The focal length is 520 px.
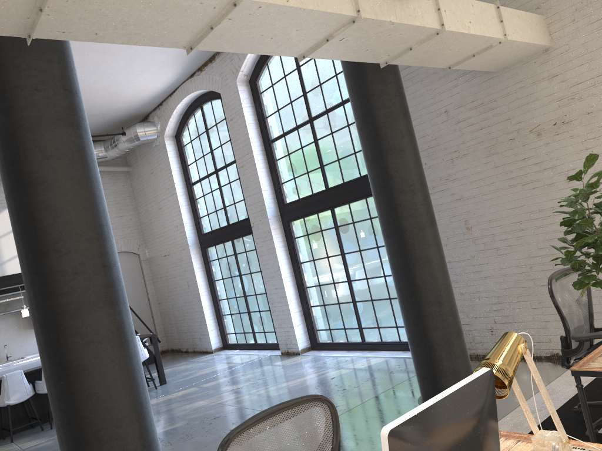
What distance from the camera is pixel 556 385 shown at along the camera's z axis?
4605 millimetres

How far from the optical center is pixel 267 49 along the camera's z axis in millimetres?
3385

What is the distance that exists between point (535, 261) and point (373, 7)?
129 inches

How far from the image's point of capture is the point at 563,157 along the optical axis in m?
4.96

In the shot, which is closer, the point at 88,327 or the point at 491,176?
the point at 88,327

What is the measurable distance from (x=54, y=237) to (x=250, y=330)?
7762 millimetres

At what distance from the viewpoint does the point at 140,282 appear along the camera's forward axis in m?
12.7

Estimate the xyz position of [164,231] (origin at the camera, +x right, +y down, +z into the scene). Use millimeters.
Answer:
(-3100, -56, 11875)

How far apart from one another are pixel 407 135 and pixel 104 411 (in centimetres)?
344

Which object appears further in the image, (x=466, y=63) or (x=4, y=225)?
(x=4, y=225)

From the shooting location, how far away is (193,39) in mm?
3005

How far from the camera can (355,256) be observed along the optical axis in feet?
25.5

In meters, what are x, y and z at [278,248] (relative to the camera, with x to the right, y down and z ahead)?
(-0.37, 0.25, 8.77)

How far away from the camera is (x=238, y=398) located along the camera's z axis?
6.77 meters

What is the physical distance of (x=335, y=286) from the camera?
26.9 feet

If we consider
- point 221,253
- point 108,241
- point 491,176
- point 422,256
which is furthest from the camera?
point 221,253

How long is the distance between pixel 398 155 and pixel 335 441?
10.3ft

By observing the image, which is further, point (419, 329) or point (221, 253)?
point (221, 253)

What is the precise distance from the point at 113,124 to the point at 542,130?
31.0ft

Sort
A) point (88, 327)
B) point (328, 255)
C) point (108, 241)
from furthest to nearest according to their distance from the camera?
point (328, 255) → point (108, 241) → point (88, 327)

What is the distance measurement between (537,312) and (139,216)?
9898 mm

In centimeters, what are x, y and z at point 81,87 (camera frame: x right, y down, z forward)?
(-393, -261, 932)

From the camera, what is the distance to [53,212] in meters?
2.85
